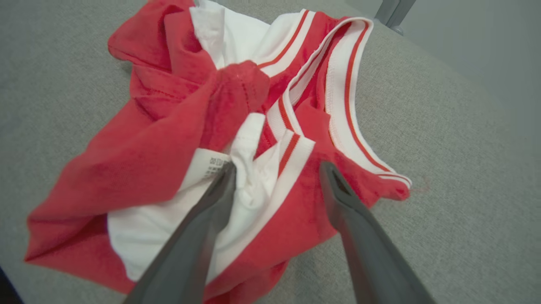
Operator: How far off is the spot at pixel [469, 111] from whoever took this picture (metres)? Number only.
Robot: 0.214
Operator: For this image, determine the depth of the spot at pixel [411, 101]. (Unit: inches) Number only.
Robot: 7.9
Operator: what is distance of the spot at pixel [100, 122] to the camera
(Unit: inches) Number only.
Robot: 6.0
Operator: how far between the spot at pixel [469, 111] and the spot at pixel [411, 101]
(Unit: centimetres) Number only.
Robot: 7.6
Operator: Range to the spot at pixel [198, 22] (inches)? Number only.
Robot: 5.2
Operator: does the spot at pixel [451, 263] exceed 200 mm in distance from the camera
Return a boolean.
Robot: false
